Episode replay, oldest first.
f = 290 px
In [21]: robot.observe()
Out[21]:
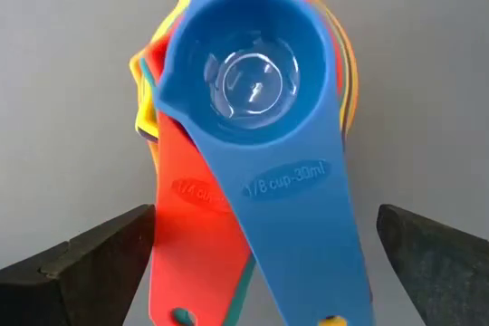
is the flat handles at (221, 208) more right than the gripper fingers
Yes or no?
no
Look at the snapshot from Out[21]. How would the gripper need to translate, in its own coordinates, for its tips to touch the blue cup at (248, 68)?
0.3 in to the left, then 2.1 in up, then 0.2 in forward
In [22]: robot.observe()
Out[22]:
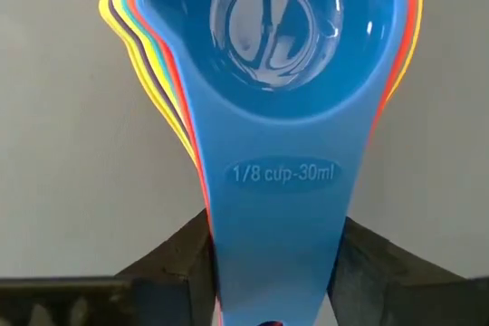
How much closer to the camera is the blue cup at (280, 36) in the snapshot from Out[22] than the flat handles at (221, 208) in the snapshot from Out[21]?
0.9 in
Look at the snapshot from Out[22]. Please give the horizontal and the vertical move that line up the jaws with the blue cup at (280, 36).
0.0 in to the right, then 2.4 in up
